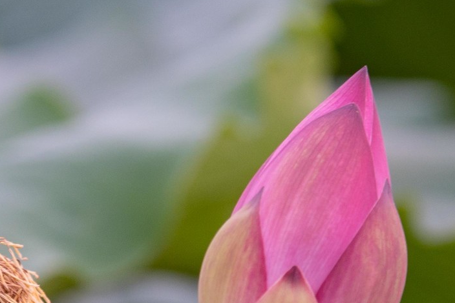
(1) Estimate the distance between the camera and the pink petal at (x=317, y=195). Tell me briefly.
Solution: The pink petal at (x=317, y=195) sits about 583 millimeters away.
(2) Distance of the pink lotus bud at (x=308, y=256) from the lens? Tell me briefly.
Solution: Roughly 584 millimeters.
(3) What is the depth value of the surface at (x=297, y=250)? Tell me briefly.
Solution: Roughly 584 millimeters.
(4) Distance of the surface at (x=340, y=124) from the lens? Tell me briefly.
Solution: It's 582 millimeters away.
(5) Tell me if the surface at (x=332, y=196) is beyond 1300 millimeters from the camera. (yes/no)
Solution: no
(6) Could you tell me how far apart the pink petal at (x=317, y=195) and the pink lotus bud at (x=308, y=256) really are? Tell me briefly.
Solution: They're about 21 millimeters apart.
(7) Estimate the camera's range to the surface at (x=326, y=213). Tell me briefly.
Solution: Close to 583 millimeters.
